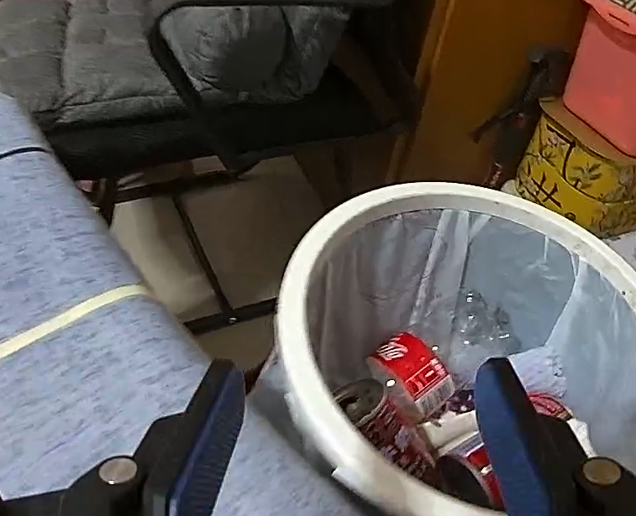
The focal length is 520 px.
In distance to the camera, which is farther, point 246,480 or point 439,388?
point 439,388

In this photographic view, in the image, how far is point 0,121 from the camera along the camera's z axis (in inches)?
13.08

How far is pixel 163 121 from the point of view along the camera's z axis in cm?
54.2

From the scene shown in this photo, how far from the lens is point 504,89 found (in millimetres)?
746

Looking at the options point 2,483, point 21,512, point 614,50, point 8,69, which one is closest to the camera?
point 21,512

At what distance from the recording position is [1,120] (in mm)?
333

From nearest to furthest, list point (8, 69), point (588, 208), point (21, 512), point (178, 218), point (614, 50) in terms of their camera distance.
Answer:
point (21, 512), point (8, 69), point (614, 50), point (588, 208), point (178, 218)

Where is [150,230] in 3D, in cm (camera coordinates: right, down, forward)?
(-34.0, -5.4, 101.1)

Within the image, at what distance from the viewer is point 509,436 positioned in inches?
3.59

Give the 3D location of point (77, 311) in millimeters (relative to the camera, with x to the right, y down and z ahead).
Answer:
(-114, 26, 225)

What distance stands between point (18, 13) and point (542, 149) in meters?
0.854

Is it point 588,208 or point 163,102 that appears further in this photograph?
point 588,208

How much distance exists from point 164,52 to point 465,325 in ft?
1.186

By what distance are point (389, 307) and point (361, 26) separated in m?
0.402

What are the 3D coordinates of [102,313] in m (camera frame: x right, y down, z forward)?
(-0.101, 0.027, 0.227)

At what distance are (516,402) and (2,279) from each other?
0.242 m

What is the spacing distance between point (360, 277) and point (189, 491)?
262mm

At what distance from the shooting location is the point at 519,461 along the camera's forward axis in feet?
0.275

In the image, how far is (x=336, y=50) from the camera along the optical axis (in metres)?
0.664

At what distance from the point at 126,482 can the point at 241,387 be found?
0.046m

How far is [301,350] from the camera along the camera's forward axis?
0.231 m

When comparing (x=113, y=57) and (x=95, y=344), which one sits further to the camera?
(x=113, y=57)

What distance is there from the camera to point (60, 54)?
1.791 feet
